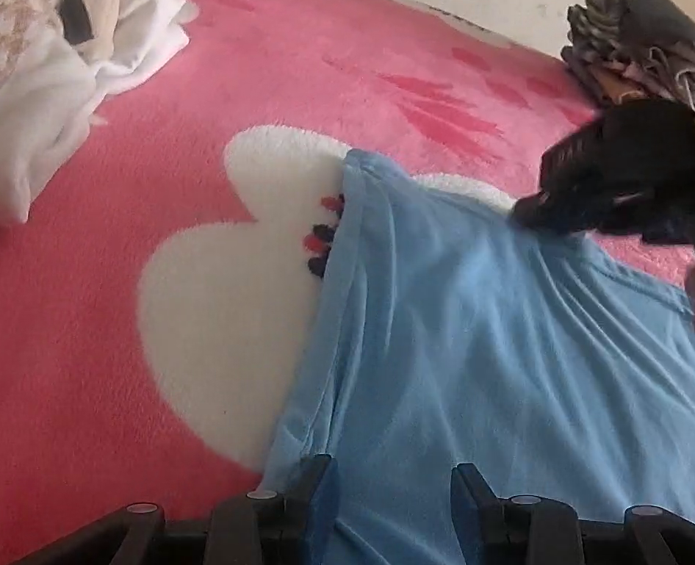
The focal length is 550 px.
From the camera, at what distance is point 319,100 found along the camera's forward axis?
33.2cm

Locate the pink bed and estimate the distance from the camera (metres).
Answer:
(25, 340), 0.151 metres

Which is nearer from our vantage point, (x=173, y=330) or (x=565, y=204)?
(x=173, y=330)

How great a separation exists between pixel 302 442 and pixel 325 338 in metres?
0.041

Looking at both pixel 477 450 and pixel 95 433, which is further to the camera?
pixel 477 450

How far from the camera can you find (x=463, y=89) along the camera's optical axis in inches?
17.73

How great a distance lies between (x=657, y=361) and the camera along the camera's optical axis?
0.245m

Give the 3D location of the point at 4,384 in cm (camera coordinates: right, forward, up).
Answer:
(-10.2, 13.8, -2.7)

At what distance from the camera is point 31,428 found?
132 mm

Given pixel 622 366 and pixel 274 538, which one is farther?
pixel 622 366

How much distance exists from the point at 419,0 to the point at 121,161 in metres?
1.304

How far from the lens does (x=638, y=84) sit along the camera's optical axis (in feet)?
1.671

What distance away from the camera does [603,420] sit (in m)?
0.205

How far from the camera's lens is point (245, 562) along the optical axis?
75 millimetres

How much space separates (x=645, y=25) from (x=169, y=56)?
1.501 ft

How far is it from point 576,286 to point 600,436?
90 millimetres

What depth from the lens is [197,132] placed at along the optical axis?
261 millimetres

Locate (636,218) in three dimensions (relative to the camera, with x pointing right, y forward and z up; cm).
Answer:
(12.4, 21.4, 3.0)
